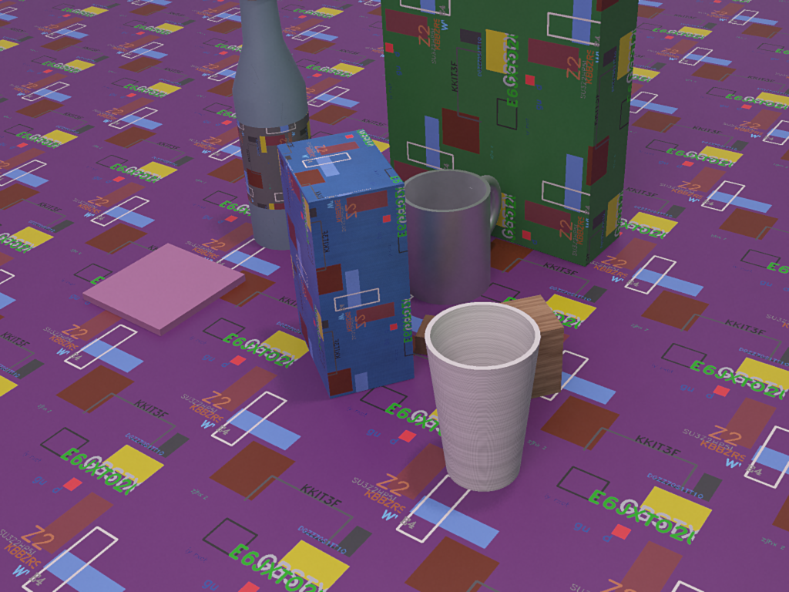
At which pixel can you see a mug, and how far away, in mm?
[450,234], 773 mm

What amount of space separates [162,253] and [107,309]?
0.081 metres

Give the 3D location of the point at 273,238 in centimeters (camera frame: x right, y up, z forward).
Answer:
(-10.4, 5.0, 88.6)

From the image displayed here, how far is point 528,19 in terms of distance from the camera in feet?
2.511

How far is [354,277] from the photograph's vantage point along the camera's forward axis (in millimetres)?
672

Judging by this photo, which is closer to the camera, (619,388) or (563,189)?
(619,388)

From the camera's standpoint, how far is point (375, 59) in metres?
1.257

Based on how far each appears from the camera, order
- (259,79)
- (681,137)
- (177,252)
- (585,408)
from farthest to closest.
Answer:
(681,137) > (177,252) > (259,79) > (585,408)

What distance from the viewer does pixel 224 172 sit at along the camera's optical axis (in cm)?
102.3

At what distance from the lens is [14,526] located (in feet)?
2.078

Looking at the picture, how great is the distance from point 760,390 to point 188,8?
1044mm

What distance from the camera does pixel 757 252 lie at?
33.43 inches

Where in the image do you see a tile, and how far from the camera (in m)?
[164,288], 0.838 m

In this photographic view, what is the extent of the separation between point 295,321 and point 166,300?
0.358ft

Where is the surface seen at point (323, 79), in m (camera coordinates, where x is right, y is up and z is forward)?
(-0.083, 0.255, 1.212)

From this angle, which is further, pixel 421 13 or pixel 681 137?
pixel 681 137

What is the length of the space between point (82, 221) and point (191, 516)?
1.360 ft

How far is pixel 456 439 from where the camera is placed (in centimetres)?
61.6

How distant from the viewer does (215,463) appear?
2.200 ft
